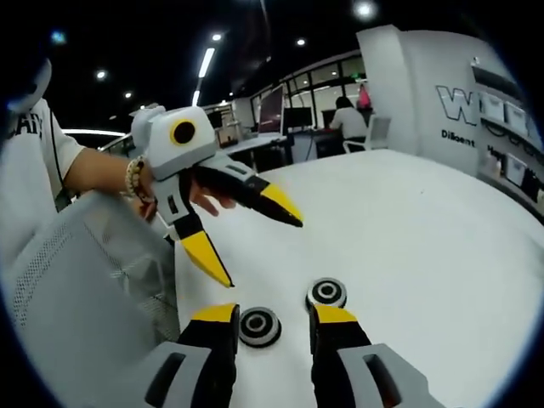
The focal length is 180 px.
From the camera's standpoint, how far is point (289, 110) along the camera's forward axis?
2414 millimetres

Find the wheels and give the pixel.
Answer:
(259, 326)

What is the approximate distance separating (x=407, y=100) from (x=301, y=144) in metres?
1.536

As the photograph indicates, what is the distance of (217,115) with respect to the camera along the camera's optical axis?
3228 mm

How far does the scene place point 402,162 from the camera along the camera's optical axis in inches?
24.93

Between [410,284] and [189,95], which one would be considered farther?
[189,95]

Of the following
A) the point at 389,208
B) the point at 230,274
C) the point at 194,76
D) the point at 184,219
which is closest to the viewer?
the point at 184,219

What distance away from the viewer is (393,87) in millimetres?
1424

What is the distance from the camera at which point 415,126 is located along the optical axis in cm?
144.0

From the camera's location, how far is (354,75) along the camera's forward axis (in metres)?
2.552

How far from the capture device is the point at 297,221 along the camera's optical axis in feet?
0.517

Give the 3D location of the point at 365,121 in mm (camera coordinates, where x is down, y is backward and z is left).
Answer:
(-1108, -1694, -1061)

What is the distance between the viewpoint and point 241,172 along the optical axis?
178mm

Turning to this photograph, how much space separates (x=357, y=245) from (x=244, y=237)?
187 millimetres

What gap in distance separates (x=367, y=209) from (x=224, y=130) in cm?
441.6

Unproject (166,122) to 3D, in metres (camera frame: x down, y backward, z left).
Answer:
(-0.086, -0.127, 0.099)

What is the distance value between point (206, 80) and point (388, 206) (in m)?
4.803
